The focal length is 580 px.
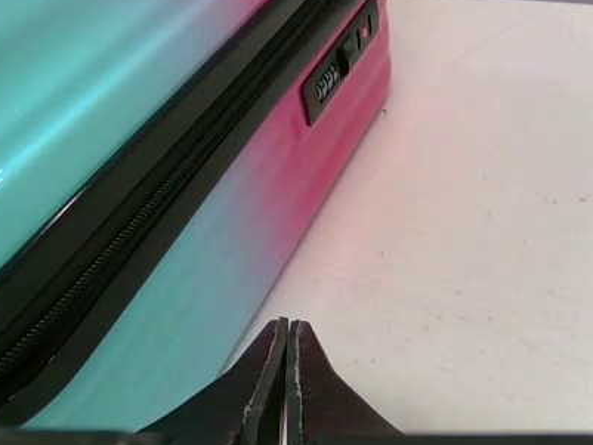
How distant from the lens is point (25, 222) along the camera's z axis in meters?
0.174

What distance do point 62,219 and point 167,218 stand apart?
0.043 m

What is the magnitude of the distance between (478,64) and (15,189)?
36.1 centimetres

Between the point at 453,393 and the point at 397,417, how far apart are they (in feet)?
0.093

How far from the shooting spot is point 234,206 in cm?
27.0

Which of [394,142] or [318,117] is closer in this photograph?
[318,117]

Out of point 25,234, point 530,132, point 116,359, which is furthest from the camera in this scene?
point 530,132

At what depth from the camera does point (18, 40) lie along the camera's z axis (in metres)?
0.166

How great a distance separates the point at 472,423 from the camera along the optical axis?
9.79 inches

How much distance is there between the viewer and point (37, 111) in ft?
0.566

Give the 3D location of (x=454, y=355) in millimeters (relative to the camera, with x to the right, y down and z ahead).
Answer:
(77, 64, 274)

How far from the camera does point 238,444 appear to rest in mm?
73

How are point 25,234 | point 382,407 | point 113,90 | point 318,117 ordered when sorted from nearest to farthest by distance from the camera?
point 25,234
point 113,90
point 382,407
point 318,117

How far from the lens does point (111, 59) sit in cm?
19.5

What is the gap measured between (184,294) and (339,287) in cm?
10.0

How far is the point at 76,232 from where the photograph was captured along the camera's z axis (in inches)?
7.40

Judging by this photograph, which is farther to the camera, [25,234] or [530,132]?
[530,132]

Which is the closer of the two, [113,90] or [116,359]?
[113,90]

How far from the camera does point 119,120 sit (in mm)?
200

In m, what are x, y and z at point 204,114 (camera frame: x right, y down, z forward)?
(-0.036, -0.042, 0.233)

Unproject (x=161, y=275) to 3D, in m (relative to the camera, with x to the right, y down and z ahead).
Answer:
(-0.054, 0.022, 0.232)

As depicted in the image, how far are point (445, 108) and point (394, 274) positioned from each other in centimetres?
15.0

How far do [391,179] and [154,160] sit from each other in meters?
0.193
